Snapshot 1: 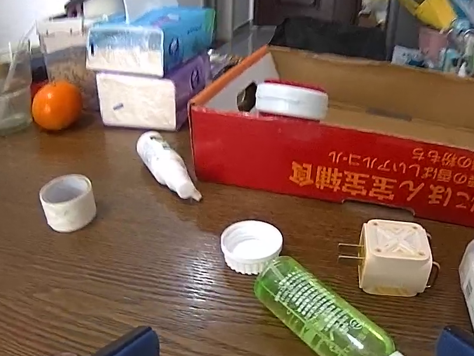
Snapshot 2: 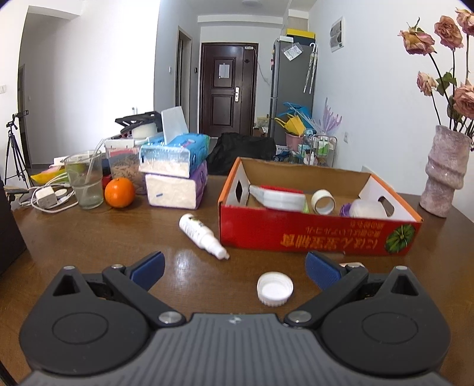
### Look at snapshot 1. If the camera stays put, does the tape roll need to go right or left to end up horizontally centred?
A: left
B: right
B

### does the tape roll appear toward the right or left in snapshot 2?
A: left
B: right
B

